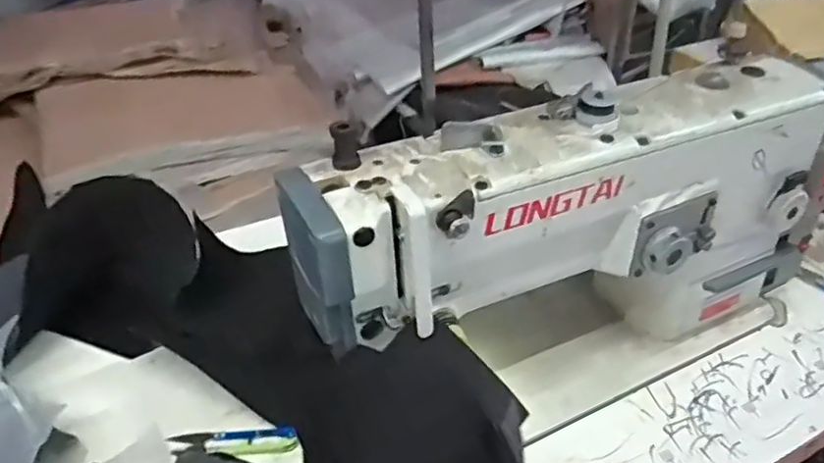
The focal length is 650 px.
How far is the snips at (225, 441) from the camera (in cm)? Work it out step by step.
Endpoints: (170, 447), (298, 438)
True size ≈ 10.5 cm
Size in the image = √((298 − 170)² + (447 − 438)²) = 128 px
Depth = focal length × true size / size in the image = 650 × 10.5 / 128 = 53.3 cm
